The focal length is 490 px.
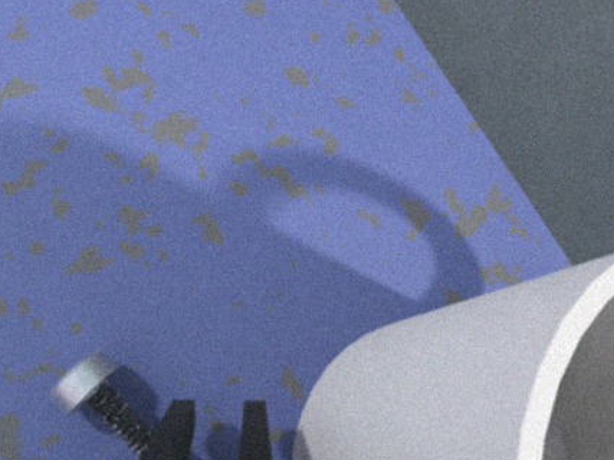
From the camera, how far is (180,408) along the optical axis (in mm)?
100

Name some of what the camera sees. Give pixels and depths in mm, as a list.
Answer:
- bolt (98, 396): 101 mm

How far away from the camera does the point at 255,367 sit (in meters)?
0.126

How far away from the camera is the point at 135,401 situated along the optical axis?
0.113 meters

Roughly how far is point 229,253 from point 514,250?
95 mm

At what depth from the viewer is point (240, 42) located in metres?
0.159

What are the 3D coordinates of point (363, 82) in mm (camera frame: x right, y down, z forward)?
(18, -48, 170)

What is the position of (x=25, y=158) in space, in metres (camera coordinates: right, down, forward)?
(-0.075, -0.018, 0.125)

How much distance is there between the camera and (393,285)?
0.148 metres

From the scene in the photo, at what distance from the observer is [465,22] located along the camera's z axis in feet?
1.656

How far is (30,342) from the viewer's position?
0.110 m

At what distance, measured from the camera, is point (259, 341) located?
0.422ft
